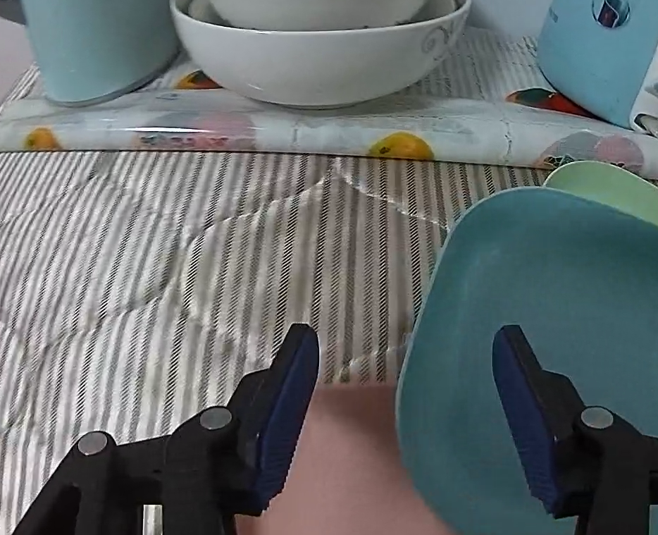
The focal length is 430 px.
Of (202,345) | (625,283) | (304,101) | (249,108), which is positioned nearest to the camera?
(625,283)

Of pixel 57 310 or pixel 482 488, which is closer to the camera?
pixel 482 488

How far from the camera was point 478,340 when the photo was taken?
0.150 meters

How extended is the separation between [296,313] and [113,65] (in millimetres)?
224

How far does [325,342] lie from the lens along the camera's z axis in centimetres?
19.2

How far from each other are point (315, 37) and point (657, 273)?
18.7 cm

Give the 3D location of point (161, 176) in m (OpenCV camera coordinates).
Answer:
(-0.102, -0.051, 0.242)

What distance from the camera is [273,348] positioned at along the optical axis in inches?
7.51

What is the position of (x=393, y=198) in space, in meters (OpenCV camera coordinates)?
(0.035, -0.038, 0.232)

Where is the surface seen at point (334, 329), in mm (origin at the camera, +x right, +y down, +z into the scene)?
(2, 28, 195)

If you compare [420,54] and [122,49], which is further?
[122,49]

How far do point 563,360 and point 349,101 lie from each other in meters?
0.170

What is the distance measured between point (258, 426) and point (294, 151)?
18.8cm

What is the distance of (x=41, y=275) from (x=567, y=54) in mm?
376

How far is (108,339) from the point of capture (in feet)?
0.633

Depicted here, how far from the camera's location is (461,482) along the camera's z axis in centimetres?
11.7

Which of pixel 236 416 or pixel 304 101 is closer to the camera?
pixel 236 416

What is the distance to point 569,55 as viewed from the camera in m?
0.249

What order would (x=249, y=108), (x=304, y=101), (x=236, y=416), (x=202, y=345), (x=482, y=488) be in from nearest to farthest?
(x=236, y=416), (x=482, y=488), (x=202, y=345), (x=304, y=101), (x=249, y=108)

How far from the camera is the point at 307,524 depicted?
5.85 inches

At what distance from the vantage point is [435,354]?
139 mm

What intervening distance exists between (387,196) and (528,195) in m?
0.091

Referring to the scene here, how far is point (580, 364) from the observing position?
0.475 feet
